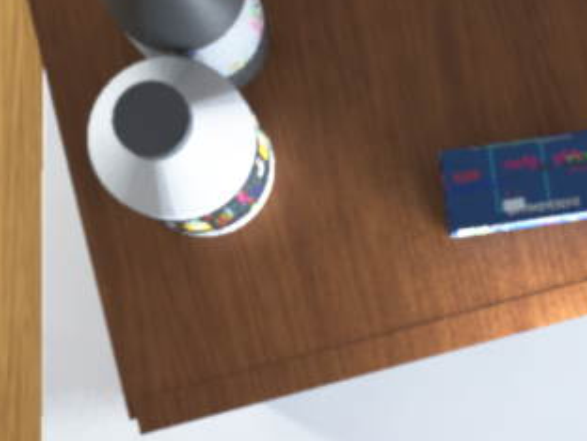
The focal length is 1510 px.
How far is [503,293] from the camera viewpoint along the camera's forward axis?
747mm

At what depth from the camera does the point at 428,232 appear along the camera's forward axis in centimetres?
75.2

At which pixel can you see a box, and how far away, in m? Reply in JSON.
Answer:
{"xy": [529, 181], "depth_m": 0.723}

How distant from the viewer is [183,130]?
1.946 feet

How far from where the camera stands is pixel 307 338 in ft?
2.467

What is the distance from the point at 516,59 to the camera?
75.6 centimetres

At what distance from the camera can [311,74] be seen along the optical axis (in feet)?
2.500

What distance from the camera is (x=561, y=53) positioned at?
2.476 ft
